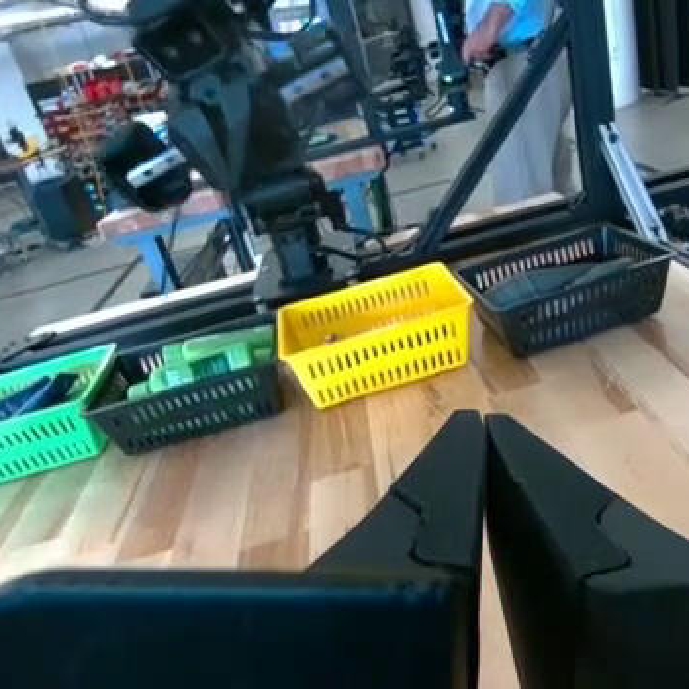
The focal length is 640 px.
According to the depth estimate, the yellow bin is 482 millimeters from the camera.
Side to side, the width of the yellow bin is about 145 millimeters.
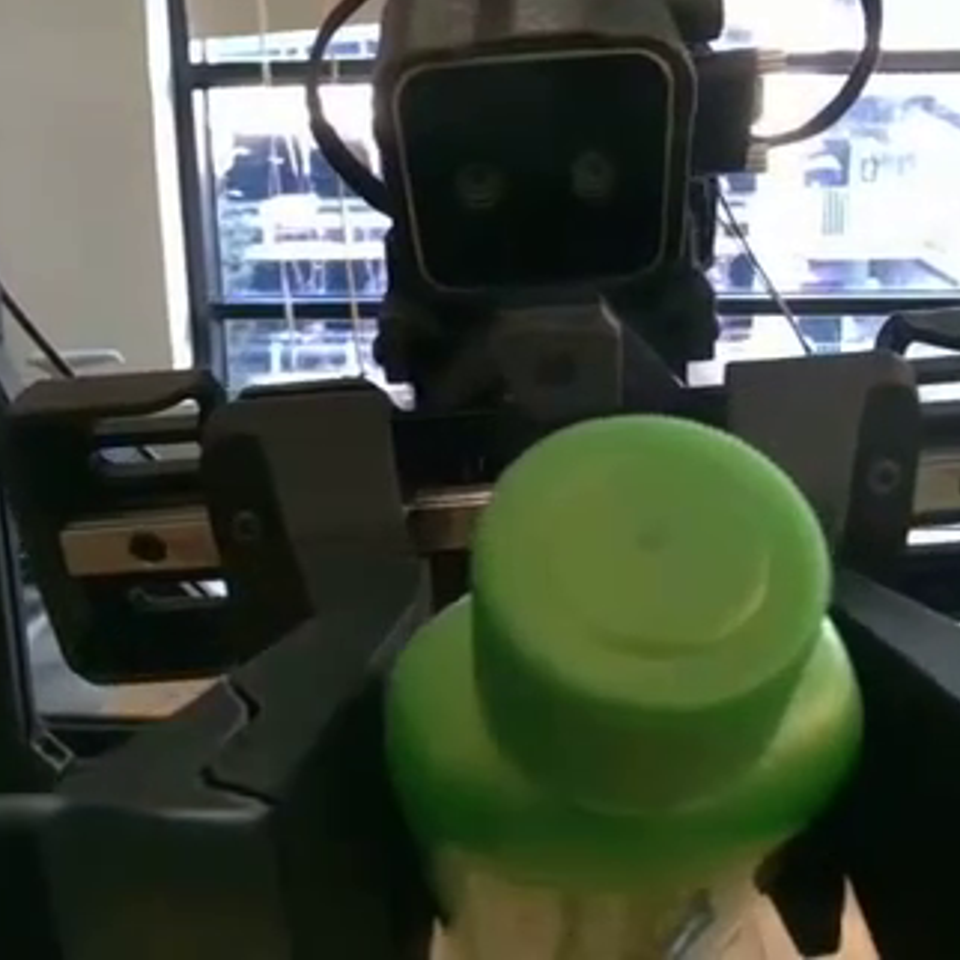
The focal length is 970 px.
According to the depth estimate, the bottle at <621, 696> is 59 millimeters from the camera.
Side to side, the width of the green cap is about 23 millimeters.
